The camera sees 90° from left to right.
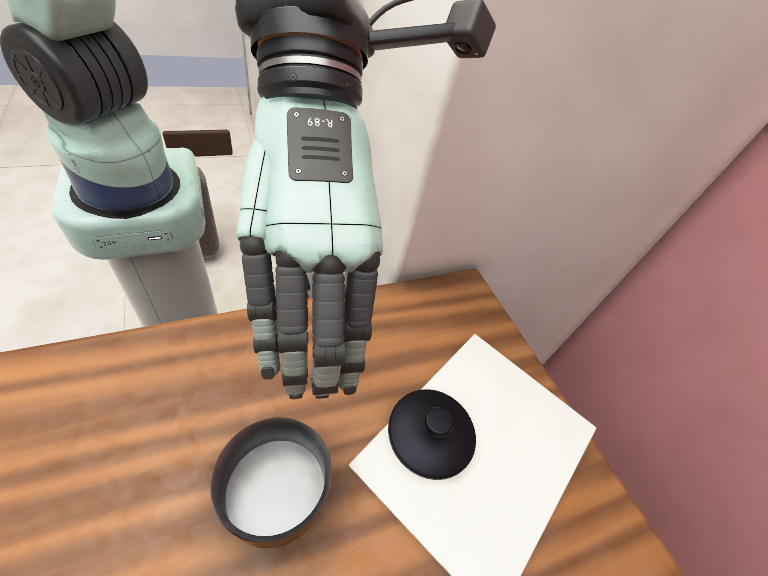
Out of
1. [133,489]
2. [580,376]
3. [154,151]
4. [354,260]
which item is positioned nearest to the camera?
[354,260]

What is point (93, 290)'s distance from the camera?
4.703 ft

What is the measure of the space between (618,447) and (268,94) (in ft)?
4.35

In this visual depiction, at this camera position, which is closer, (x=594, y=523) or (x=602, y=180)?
(x=594, y=523)

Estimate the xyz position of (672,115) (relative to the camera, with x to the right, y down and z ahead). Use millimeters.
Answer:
(446, -267, 598)

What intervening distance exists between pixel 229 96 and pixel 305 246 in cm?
283.4

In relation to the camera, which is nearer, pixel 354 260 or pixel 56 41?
pixel 354 260

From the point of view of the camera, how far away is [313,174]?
0.20 metres

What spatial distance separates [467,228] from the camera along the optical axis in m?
0.63

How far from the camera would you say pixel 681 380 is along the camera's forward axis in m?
0.94

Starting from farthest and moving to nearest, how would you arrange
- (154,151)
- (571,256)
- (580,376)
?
(580,376) > (571,256) > (154,151)

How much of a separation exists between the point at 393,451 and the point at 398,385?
0.09m

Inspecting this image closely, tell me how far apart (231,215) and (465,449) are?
1653 mm

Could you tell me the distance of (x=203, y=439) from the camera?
0.45 metres

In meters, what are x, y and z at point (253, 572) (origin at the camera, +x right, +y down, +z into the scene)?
(-0.128, 0.279, 0.380)

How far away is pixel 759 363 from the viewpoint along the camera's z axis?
786 millimetres

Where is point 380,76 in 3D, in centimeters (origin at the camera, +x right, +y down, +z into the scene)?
(-0.5, -31.9, 58.4)

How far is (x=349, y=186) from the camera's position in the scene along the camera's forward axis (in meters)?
0.21

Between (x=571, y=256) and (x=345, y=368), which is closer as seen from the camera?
(x=345, y=368)

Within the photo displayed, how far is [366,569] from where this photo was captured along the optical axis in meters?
0.40

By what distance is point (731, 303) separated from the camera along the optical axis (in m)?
0.81

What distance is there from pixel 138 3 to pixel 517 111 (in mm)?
3162

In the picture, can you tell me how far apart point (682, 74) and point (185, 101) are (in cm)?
265.1
